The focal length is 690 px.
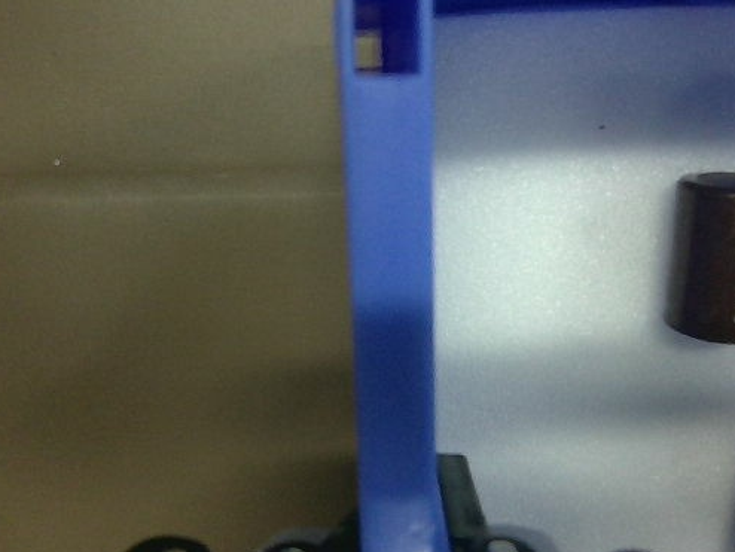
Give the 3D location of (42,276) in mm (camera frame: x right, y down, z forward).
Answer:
(-119, 0, 252)

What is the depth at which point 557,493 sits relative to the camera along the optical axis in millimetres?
276

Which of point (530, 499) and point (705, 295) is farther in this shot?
point (530, 499)

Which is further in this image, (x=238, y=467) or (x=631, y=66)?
(x=238, y=467)

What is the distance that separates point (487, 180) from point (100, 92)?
0.14m

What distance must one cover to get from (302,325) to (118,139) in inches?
3.73

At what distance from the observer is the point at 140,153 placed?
0.24 meters

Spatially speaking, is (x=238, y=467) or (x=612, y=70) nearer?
(x=612, y=70)

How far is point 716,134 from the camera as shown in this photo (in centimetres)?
23.9

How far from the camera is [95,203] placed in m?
0.25

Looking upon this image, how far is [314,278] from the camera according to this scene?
25.9 centimetres

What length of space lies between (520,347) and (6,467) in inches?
7.96

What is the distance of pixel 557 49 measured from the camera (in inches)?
9.06

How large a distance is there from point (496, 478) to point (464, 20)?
173mm

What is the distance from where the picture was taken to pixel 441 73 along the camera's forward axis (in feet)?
0.76

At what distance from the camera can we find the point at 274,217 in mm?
252

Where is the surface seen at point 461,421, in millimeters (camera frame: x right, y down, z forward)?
(36, 56, 267)

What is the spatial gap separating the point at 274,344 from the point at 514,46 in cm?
13.8

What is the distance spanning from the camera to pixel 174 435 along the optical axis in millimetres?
270

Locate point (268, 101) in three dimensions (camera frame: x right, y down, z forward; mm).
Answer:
(-35, -62, 242)

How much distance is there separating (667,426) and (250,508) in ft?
0.55
